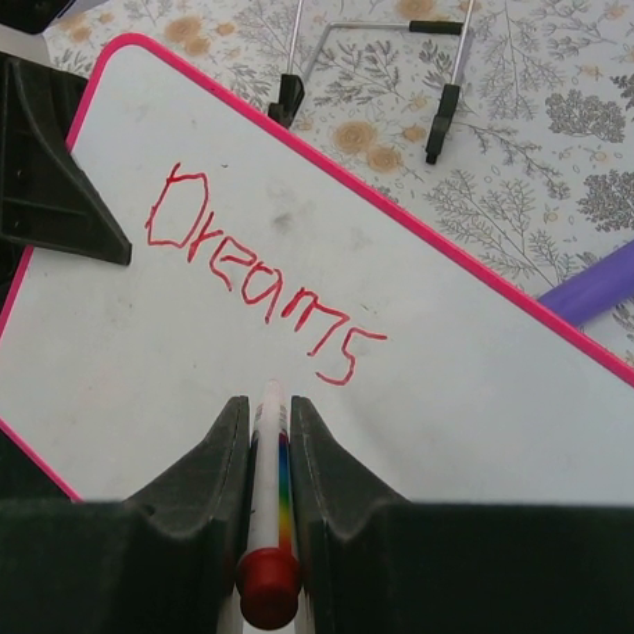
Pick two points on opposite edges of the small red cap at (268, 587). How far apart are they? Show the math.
Real size: about 1.2 cm
Opposite edges: (268, 548), (268, 629)
Apparent size = 629 - 548 = 81 px
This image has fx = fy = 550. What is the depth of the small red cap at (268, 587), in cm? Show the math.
Depth = focal length * real size / apparent size = 550 * 1.2 / 81 = 8.1 cm
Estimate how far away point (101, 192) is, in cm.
31.0
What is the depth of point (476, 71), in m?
0.514
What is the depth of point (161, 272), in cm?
30.4
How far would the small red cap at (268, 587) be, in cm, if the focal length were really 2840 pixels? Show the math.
Depth = focal length * real size / apparent size = 2840 * 1.2 / 81 = 42.1 cm
